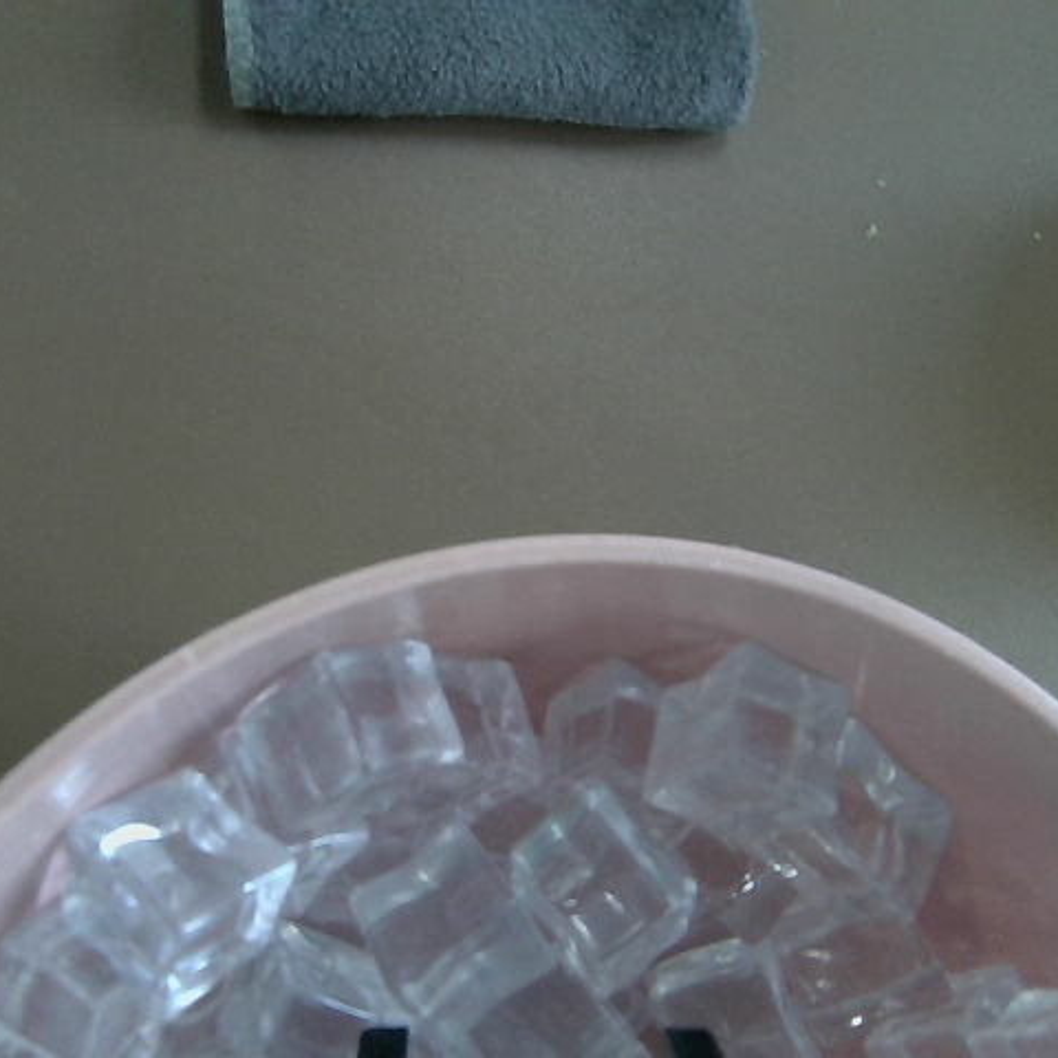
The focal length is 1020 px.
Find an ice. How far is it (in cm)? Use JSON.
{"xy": [613, 893], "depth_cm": 16.9}
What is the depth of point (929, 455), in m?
0.250
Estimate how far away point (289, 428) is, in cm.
22.4
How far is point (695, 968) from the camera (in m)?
0.176
